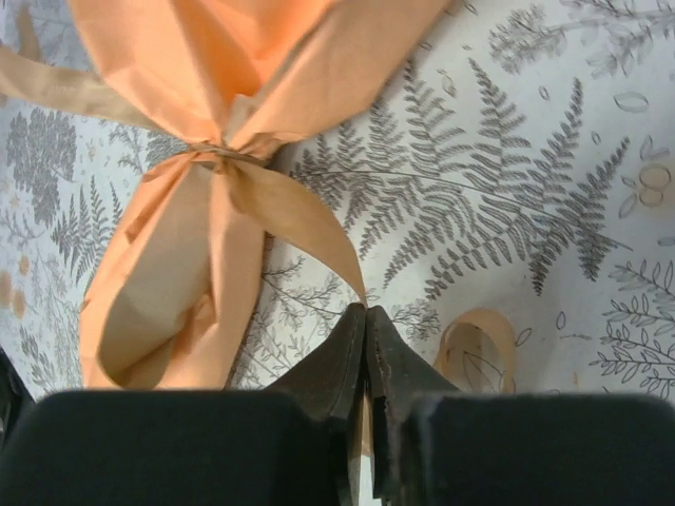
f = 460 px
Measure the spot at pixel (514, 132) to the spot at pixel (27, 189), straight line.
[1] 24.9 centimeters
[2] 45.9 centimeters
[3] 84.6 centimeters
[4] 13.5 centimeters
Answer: [2]
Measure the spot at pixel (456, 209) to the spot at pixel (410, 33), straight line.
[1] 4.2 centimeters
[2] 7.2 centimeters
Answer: [2]
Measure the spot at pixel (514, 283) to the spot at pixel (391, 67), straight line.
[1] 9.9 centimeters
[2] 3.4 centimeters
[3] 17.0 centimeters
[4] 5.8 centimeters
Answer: [1]
